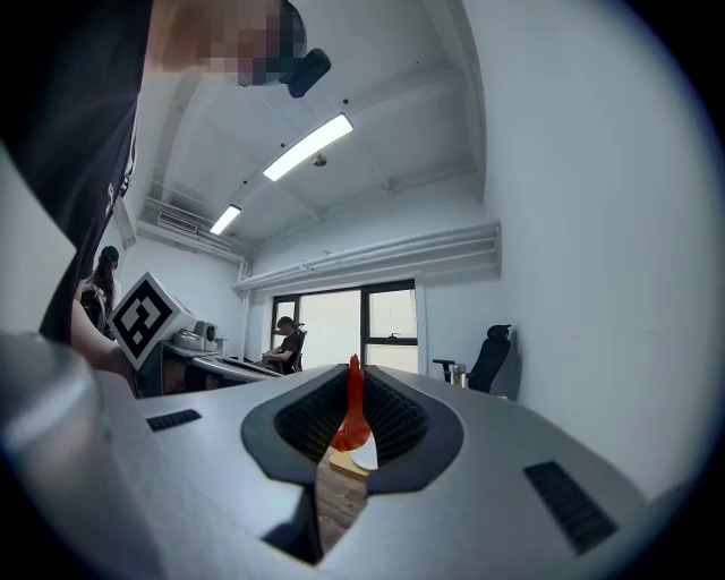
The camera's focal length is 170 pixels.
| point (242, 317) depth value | 3967 millimetres |
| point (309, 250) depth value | 3147 millimetres |
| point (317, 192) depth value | 2693 millimetres |
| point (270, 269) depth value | 3759 millimetres |
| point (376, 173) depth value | 2360 millimetres |
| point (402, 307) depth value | 2507 millimetres |
